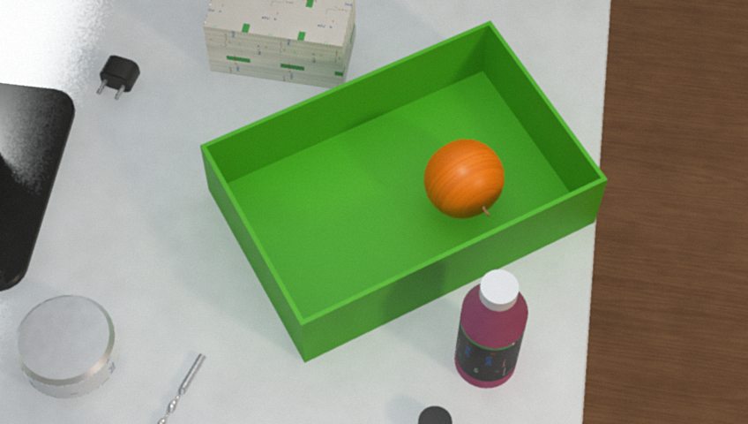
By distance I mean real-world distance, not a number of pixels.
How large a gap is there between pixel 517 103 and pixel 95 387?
1.544 feet

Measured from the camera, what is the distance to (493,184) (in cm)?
116.6

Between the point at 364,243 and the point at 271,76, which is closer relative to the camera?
the point at 364,243

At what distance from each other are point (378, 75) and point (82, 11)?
0.335 meters

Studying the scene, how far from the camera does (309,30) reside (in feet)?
4.056

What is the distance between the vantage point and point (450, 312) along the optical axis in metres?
1.167

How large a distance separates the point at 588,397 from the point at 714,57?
0.664 metres

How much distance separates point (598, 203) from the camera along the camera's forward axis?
1184 millimetres

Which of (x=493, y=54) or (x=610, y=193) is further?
(x=610, y=193)

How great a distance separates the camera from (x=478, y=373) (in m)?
1.106

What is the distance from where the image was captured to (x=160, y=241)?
1201 mm

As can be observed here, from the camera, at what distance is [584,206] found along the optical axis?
1173 mm

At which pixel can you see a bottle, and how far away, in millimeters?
[490,330], 1043 millimeters

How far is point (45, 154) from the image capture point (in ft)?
4.057

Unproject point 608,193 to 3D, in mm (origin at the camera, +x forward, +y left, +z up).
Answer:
(2070, -369, 28)

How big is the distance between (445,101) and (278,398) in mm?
344

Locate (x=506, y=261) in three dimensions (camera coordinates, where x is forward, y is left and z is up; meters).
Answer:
(1.186, -0.120, -0.045)

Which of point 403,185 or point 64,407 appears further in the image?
point 403,185
